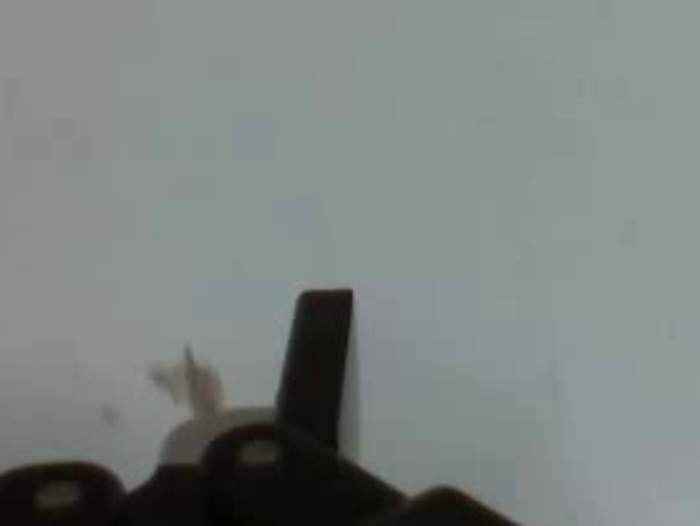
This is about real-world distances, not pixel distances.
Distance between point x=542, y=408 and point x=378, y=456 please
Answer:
0.035 meters
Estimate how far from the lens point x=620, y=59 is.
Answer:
0.333 meters
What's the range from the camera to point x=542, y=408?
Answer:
0.312 meters
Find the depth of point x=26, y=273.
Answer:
0.315 meters
